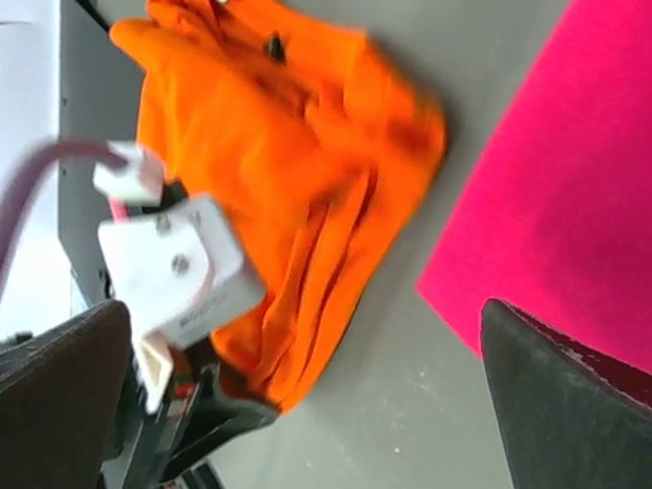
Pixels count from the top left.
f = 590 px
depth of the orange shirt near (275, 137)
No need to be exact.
It's 10 inches away.
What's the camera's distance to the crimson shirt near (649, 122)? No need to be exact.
Estimated at 5 inches.
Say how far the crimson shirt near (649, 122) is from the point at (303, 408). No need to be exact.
Best guess: 11 inches.
